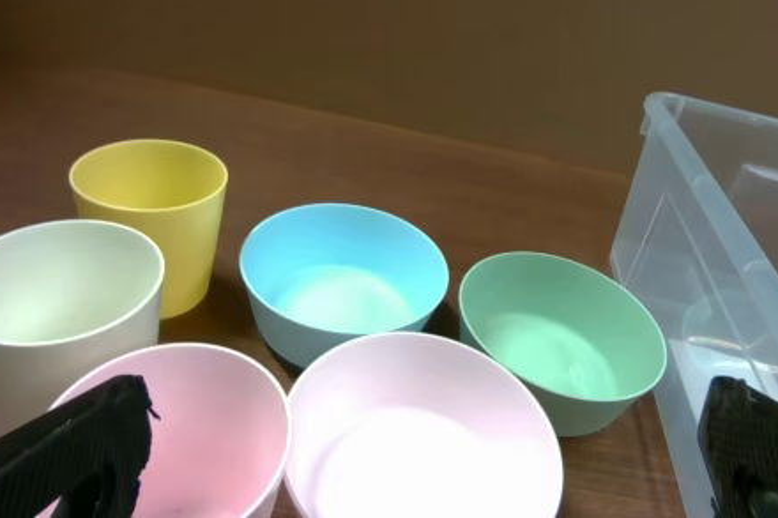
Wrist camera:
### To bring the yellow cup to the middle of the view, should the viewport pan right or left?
left

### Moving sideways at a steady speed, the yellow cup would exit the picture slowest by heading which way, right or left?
right

